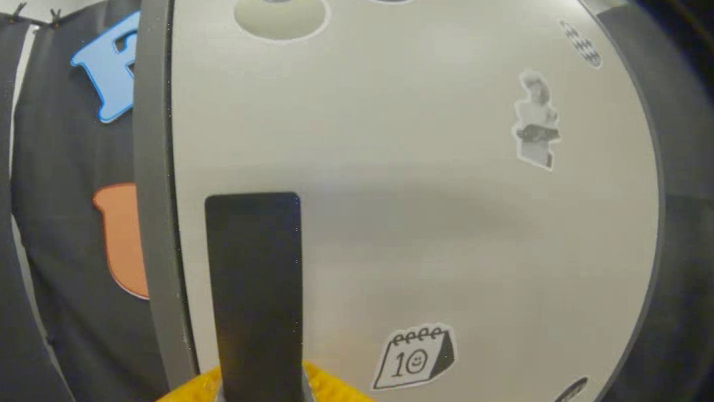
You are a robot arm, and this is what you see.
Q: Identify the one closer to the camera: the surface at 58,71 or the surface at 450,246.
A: Of the surface at 58,71 and the surface at 450,246, nearest the camera position is the surface at 450,246.
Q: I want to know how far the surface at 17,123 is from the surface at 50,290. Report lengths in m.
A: The surface at 17,123 and the surface at 50,290 sit about 0.552 metres from each other.
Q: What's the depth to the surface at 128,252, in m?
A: The range from the camera to the surface at 128,252 is 0.541 metres.
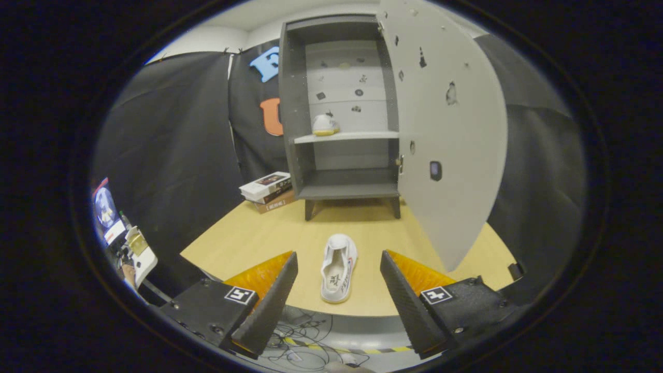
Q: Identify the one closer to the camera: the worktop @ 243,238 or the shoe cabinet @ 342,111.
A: Of the worktop @ 243,238 and the shoe cabinet @ 342,111, nearest the camera position is the worktop.
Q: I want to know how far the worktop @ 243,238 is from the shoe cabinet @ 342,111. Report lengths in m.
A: The worktop @ 243,238 and the shoe cabinet @ 342,111 sit about 0.737 metres from each other.
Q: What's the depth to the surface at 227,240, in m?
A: The range from the camera to the surface at 227,240 is 0.499 metres.
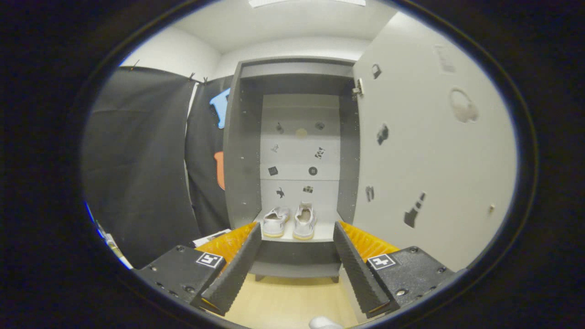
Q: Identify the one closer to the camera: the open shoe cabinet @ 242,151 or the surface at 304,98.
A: Of the open shoe cabinet @ 242,151 and the surface at 304,98, nearest the camera position is the open shoe cabinet @ 242,151.
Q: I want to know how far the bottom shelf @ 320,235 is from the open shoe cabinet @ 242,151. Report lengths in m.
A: The bottom shelf @ 320,235 and the open shoe cabinet @ 242,151 sit about 0.397 metres from each other.
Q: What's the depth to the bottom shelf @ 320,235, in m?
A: The range from the camera to the bottom shelf @ 320,235 is 0.411 metres.
